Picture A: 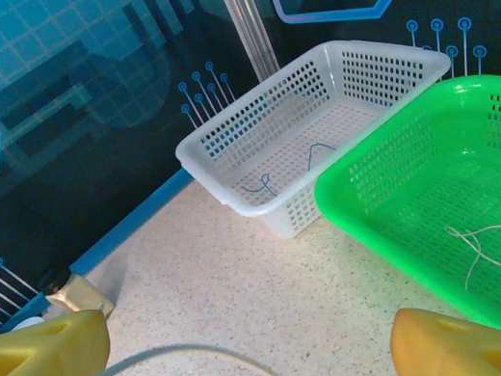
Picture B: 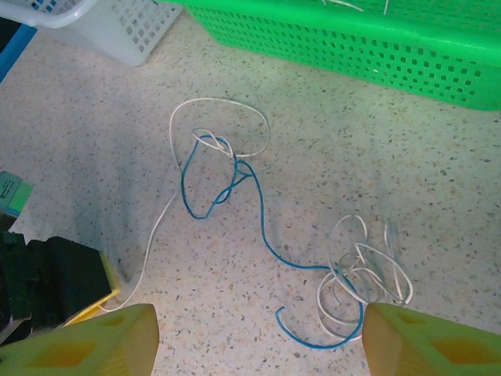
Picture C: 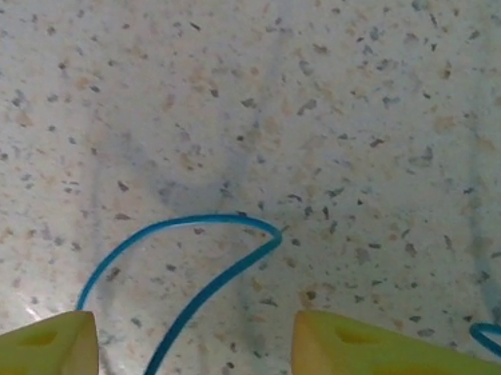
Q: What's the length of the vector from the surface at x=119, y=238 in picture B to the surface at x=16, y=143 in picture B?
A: about 243mm
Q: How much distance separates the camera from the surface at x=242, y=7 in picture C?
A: about 125mm
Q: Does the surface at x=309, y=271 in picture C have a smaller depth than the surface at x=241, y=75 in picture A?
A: yes
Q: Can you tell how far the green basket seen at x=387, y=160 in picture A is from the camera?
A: about 461mm
